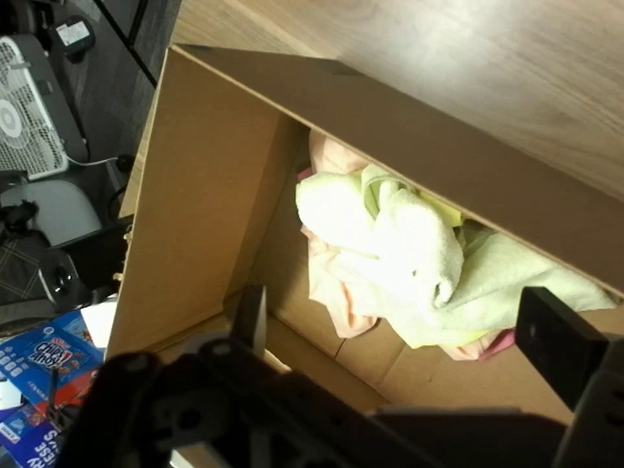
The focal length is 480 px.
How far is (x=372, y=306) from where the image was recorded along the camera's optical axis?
0.574 metres

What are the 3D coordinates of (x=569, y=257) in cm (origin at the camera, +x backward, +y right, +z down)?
(-25.5, 13.6, 1.3)

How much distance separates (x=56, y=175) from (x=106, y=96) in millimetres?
406

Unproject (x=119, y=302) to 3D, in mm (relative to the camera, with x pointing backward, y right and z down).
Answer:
(-454, -185, 66)

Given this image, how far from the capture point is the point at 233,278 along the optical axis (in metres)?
0.639

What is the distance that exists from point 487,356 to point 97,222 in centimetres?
105.9

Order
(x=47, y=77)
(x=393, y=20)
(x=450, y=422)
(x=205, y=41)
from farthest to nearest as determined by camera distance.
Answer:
(x=47, y=77) > (x=205, y=41) > (x=393, y=20) > (x=450, y=422)

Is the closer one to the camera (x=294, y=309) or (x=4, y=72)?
(x=294, y=309)

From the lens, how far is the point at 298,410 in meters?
0.087

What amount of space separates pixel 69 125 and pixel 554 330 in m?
2.060

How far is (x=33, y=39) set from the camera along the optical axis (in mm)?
1769

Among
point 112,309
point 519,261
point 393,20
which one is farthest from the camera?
point 112,309

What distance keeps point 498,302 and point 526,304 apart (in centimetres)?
31.6

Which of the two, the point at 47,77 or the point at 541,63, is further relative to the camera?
the point at 47,77

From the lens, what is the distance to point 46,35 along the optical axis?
1802 millimetres

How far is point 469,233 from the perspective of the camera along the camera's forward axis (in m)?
0.477

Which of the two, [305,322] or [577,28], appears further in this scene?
[305,322]

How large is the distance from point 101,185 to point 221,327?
1.503 metres

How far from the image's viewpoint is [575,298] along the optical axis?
0.441m

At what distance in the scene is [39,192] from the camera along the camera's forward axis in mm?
1254

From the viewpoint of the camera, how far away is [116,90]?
70.19 inches

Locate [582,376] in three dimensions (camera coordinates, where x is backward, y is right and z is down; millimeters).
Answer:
(-128, 72, 38)

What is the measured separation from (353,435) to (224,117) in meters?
0.387
